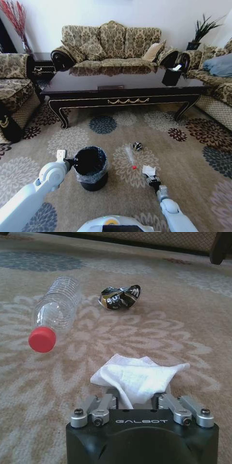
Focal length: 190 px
- Where along the depth axis is the spot at pixel 72,261, counting from the camera?
- 84.5 centimeters
- Where along the depth axis is the dark crushed scrap at 119,297, counting from the camera?
- 40.8 centimeters
- Where along the depth axis is the spot at pixel 5,451, counting from the camera?
- 16.3 centimeters
